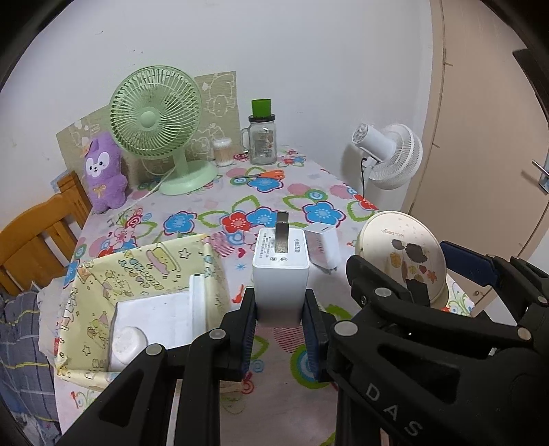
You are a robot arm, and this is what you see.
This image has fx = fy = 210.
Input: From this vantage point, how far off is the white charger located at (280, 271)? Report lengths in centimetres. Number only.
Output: 8.8
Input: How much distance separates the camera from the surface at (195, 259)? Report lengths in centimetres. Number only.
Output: 23.6
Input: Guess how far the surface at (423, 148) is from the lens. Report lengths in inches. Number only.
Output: 37.0
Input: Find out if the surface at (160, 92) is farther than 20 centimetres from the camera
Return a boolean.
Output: True
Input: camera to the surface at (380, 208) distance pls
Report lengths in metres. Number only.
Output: 1.228
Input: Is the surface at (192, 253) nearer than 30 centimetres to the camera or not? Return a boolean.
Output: True
